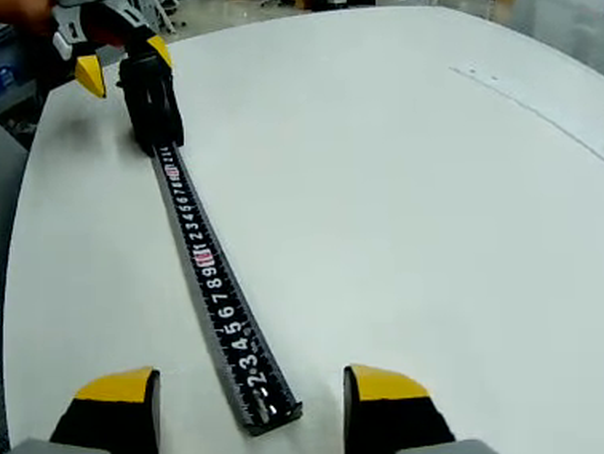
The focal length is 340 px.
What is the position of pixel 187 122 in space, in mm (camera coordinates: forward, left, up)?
(329, 118, 111)

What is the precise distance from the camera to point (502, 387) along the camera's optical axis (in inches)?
5.51

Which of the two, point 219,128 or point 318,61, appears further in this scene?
point 318,61

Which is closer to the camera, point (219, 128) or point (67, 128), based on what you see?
point (219, 128)

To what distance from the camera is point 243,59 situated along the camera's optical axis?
1.530ft

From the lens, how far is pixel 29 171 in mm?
283

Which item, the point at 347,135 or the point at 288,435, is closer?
the point at 288,435

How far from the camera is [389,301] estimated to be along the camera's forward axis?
18.1 centimetres

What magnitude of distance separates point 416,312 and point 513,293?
0.070 metres

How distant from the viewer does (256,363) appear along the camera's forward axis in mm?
144

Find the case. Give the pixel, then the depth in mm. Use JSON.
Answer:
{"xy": [151, 104], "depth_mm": 262}

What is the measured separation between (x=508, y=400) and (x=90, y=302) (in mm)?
247

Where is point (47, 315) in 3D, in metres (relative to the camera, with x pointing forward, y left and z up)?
(0.167, 0.161, -0.060)

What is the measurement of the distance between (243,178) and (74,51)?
0.741 feet

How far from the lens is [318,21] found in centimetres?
64.2

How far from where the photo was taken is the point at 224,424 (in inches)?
5.30

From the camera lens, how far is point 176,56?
514 mm

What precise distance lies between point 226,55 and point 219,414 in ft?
1.697
